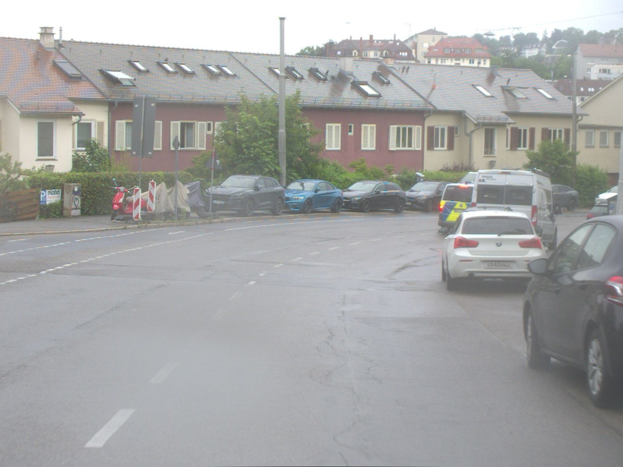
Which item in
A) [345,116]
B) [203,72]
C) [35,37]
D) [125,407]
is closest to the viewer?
[125,407]

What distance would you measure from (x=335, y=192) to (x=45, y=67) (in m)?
16.1

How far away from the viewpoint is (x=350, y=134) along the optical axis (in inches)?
2964

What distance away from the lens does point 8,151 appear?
5071 cm

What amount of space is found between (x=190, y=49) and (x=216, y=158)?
1387 centimetres

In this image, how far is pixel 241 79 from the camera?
71525 mm

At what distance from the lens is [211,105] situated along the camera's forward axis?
68413 mm

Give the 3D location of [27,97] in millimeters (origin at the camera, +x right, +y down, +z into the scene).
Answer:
(-12699, -6044, 59719)

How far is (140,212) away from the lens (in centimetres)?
4532

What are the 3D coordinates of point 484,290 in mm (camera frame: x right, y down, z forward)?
(3072, 1010, 23634)

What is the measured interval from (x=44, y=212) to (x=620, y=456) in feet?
126

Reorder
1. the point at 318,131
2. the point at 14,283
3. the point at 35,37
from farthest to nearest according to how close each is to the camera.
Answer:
the point at 35,37, the point at 318,131, the point at 14,283

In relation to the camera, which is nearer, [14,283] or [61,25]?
[14,283]

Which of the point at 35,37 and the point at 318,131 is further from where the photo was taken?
the point at 35,37

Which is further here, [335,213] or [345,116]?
[345,116]

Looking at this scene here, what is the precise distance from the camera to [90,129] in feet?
208

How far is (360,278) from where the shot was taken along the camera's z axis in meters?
26.2

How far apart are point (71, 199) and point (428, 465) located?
127 ft

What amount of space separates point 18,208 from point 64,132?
15404mm

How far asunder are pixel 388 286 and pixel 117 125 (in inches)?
1660

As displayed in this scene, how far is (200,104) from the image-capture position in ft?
222

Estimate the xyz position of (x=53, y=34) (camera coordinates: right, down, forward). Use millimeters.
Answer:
(-12771, -9817, 66198)

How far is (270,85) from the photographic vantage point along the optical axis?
72141mm
